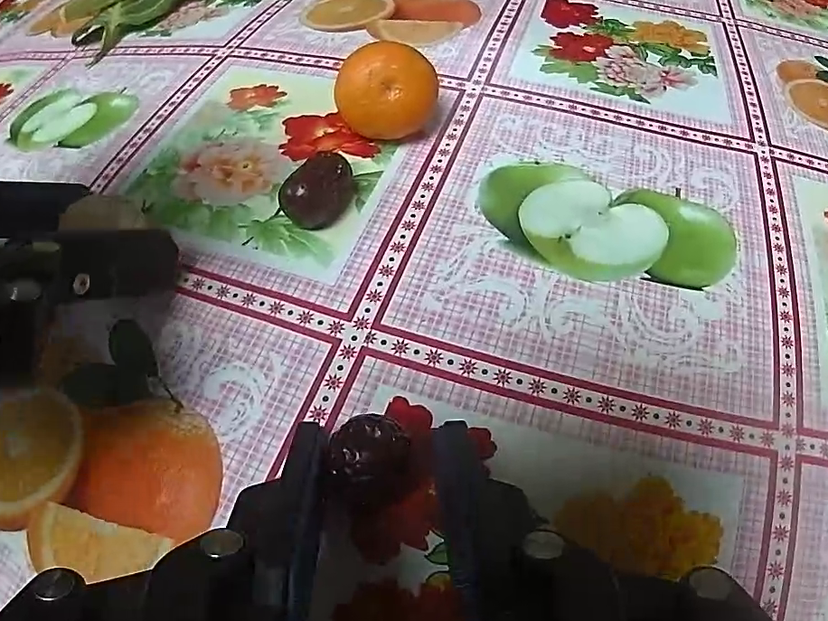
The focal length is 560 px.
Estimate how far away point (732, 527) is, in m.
0.103
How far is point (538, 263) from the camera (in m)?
0.156
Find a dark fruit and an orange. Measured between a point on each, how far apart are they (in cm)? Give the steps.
Dark fruit: pixel (315, 196), depth ≈ 16.0 cm
Orange: pixel (386, 86), depth ≈ 17.4 cm
Difference in the image plane ≈ 4.5 cm
Depth difference = 17.4 − 16.0 = 1.4 cm
Straight-line distance = √(difference in the image plane² + depth difference²) = √(4.5² + 1.4²) = 4.7 cm
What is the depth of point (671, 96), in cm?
19.8
